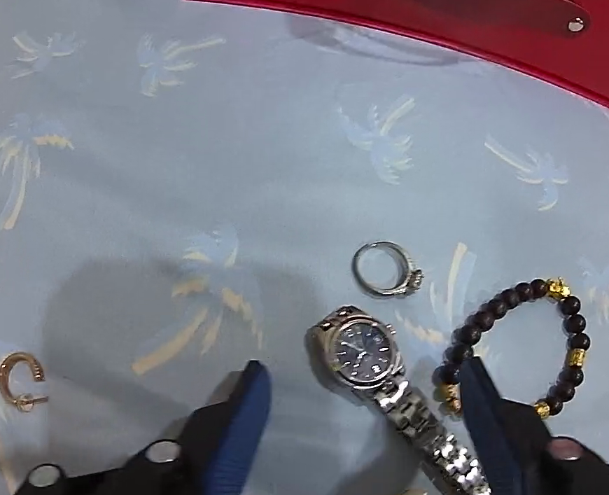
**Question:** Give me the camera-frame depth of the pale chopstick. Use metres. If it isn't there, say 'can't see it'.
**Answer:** can't see it

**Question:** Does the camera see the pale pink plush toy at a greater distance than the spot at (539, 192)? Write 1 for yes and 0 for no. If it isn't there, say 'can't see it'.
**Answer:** can't see it

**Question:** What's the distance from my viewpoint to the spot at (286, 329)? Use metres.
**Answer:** 0.136 m

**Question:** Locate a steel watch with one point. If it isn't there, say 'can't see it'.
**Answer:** (369, 360)

